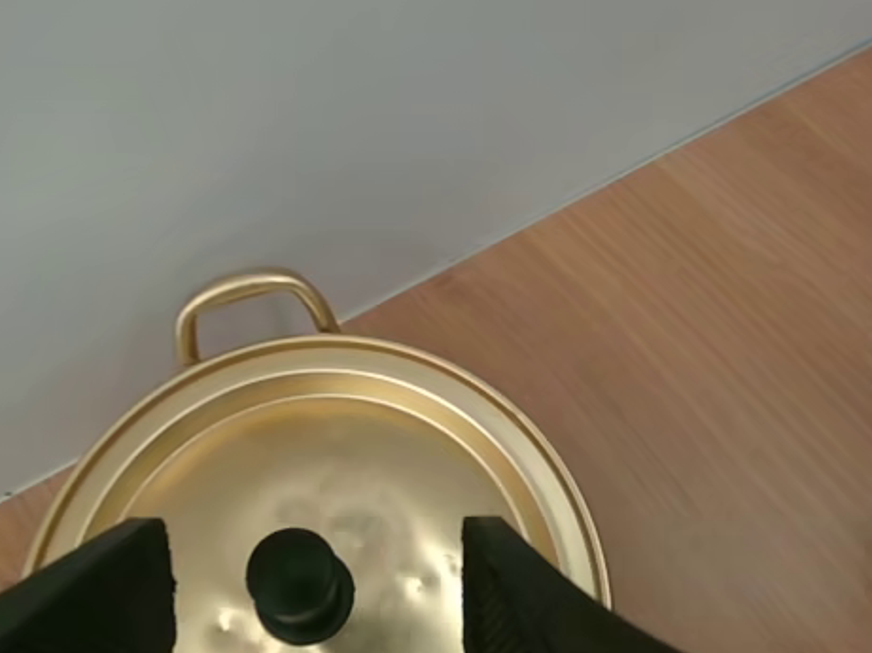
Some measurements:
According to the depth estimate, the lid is 232 millimeters from the camera.
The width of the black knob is 26 millimeters.
